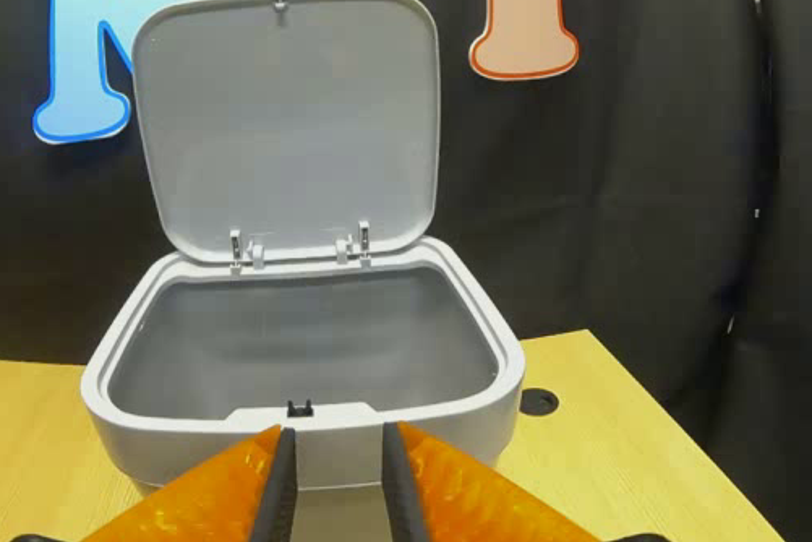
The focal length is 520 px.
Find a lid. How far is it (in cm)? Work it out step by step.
Location: (286, 124)
Opposite edges: (141, 138), (439, 115)
Size in pixels = √((439 - 141)² + (138 - 115)²) = 299 px
Physical size ≈ 19.2 cm
Distance from the camera = focal length × physical size / size in pixels = 520 × 19.2 / 299 = 33.4 cm
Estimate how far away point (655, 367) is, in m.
0.654
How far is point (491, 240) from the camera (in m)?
0.615
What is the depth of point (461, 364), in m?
0.289
